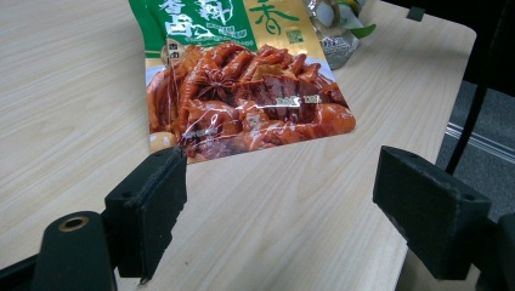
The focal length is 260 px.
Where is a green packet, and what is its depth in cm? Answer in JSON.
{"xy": [245, 96], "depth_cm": 20.8}
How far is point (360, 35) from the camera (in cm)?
29.6
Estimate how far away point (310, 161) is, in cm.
19.5
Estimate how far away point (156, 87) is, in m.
0.200
